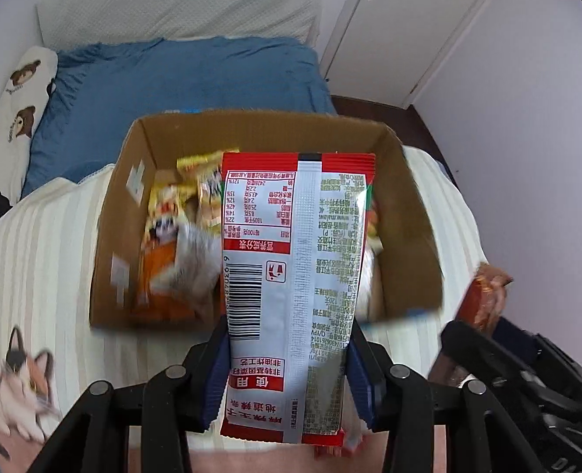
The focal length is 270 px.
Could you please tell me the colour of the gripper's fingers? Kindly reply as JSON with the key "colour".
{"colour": "black"}
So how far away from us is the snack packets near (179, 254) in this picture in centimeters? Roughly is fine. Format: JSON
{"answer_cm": 26}
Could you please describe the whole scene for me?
A black gripper is holding up a packet with printed text in front of an open cardboard box that contains several other packages. The box rests on a pale surface, and a bed with a blue sheet is visible behind it. Part of another gripper is at the right, next to a reddish packet.
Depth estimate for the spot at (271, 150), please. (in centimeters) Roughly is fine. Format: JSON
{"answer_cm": 36}
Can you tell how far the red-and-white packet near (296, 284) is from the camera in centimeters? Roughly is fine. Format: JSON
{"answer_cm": 10}
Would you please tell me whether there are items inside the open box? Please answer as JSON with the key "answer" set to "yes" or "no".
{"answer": "yes"}
